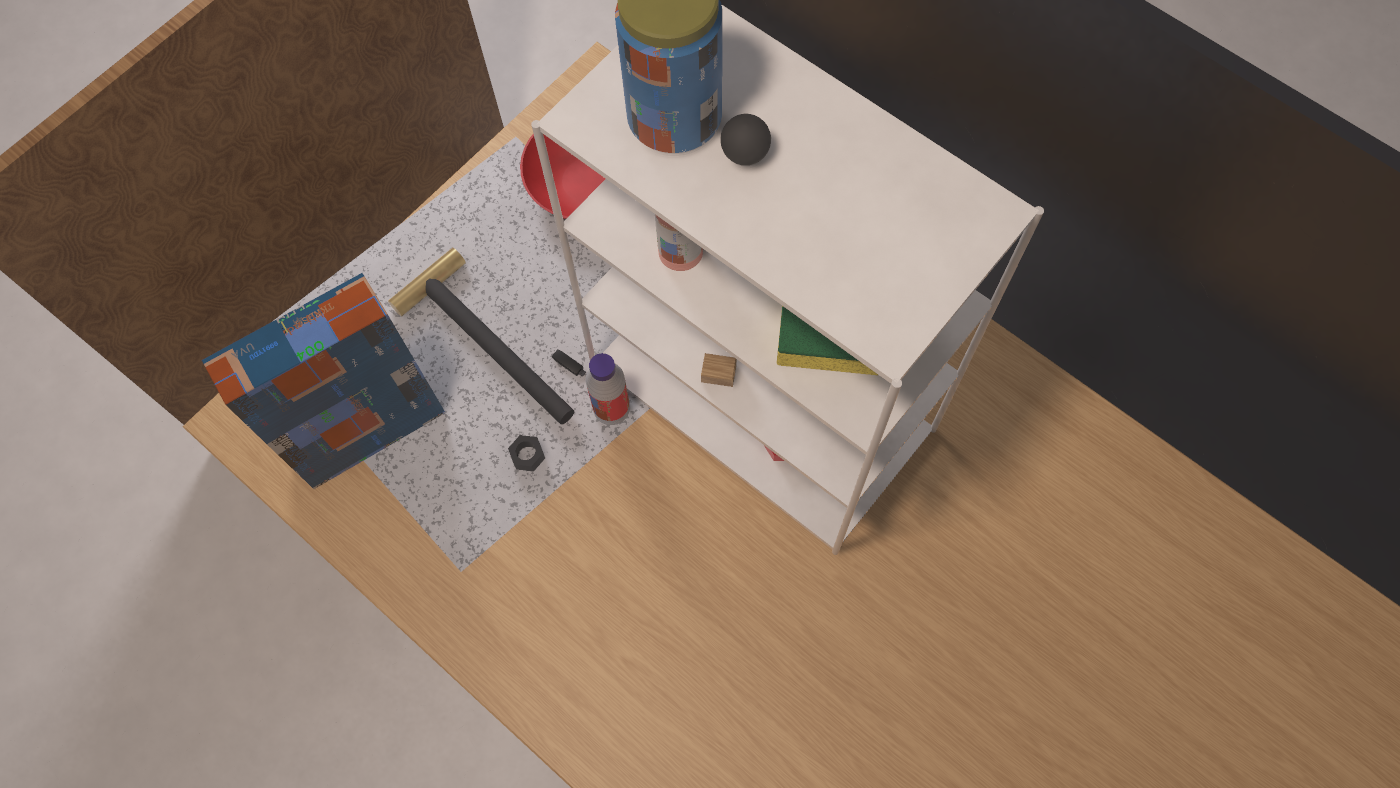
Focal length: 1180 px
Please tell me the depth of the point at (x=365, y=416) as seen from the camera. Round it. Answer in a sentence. The point at (x=365, y=416) sits about 1.4 metres away.
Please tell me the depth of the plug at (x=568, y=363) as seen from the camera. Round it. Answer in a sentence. The plug at (x=568, y=363) sits about 1.5 metres away.
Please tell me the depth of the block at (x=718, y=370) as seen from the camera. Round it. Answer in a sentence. The block at (x=718, y=370) sits about 1.3 metres away.
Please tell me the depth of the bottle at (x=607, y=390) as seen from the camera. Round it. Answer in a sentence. The bottle at (x=607, y=390) sits about 1.4 metres away.
